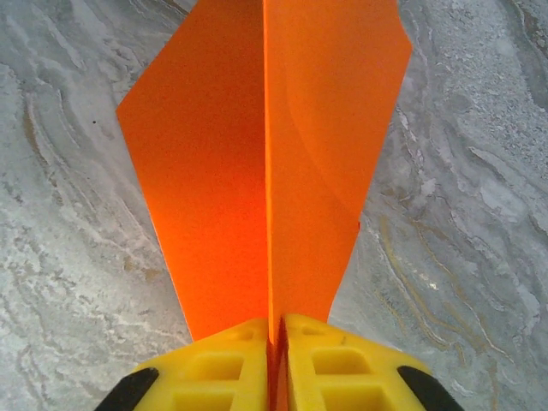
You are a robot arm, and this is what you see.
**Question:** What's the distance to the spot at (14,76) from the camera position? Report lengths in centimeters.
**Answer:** 11.6 cm.

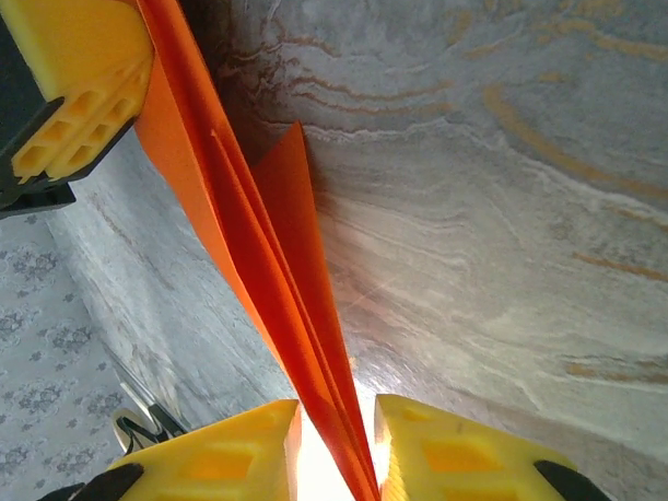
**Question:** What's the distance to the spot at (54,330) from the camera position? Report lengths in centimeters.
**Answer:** 58.2 cm.

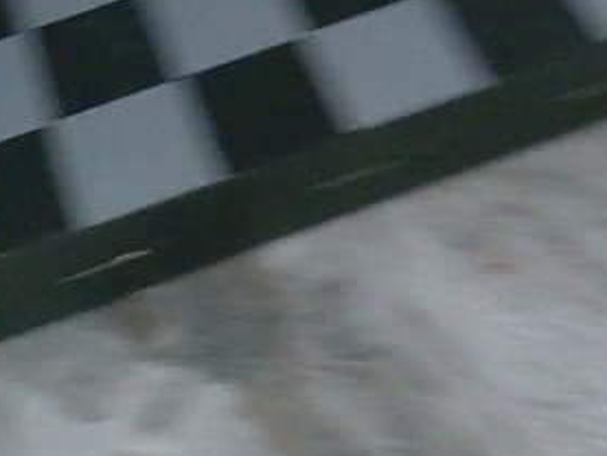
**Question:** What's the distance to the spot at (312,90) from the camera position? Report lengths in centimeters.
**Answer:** 25.5 cm.

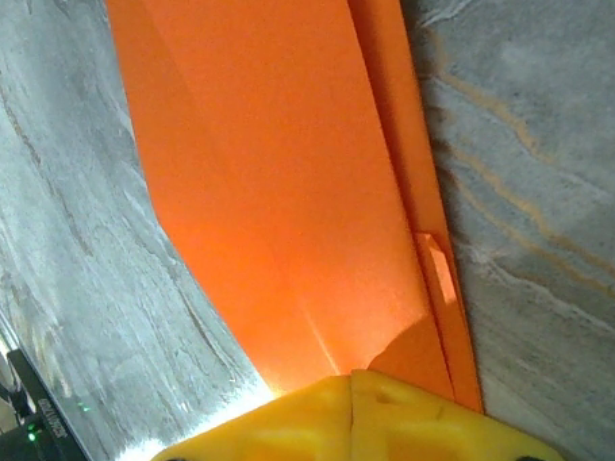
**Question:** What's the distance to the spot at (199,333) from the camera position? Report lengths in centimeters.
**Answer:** 14.8 cm.

